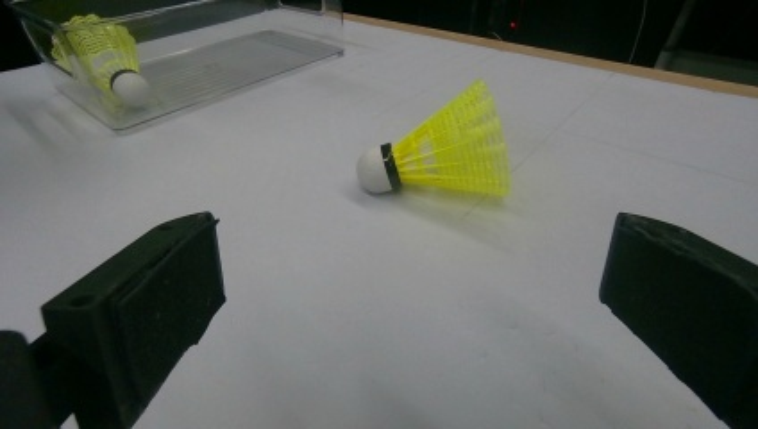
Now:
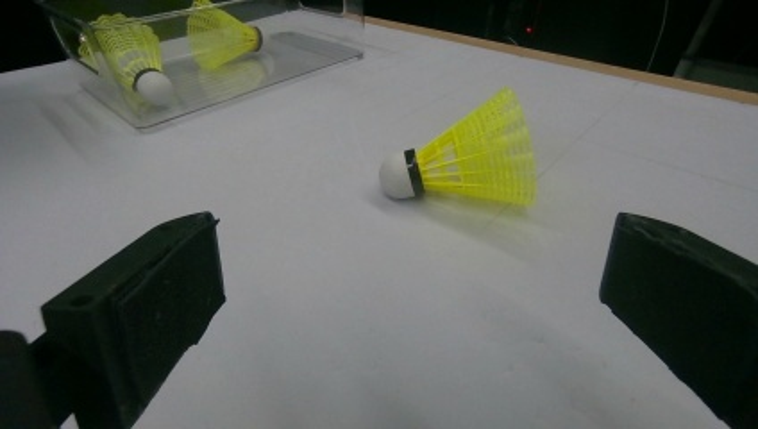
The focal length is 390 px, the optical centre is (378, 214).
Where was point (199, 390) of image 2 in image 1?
[176, 387]
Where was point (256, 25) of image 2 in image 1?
[235, 25]
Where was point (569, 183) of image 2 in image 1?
[545, 173]
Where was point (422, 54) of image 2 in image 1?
[403, 50]
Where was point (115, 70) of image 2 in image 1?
[90, 72]
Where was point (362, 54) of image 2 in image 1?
[342, 51]
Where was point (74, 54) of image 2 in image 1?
[48, 57]
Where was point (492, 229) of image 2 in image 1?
[469, 220]
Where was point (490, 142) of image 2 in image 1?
[464, 134]
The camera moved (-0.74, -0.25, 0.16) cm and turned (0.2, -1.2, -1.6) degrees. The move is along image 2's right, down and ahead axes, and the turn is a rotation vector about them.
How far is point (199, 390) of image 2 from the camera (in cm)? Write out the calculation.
Same point in image 1: (176, 387)
Lens distortion: small
Corrected for the turn = (176, 387) rotated by (-0.2, 1.2, 1.6) degrees = (181, 381)
Parallax in x = 181 - 199 = -18 px
Pixels from centre = 181 - 378 = -197 px
Depth = (focal length × move right - pixels from centre × move ahead) / parallax = (390 × (-0.74) - (-197) × 0.16) / (-18) = (-288.6 - (-31.52)) / (-18) = -257.08 / (-18) = 14.3 cm
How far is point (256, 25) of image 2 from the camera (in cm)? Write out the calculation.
Same point in image 1: (235, 25)
Lens distortion: small
Corrected for the turn = (235, 25) rotated by (-0.2, 1.2, 1.6) degrees = (250, 24)
Parallax in x = 250 - 256 = -6 px, too small to triangulate
Depth ≈ 32.7 cm
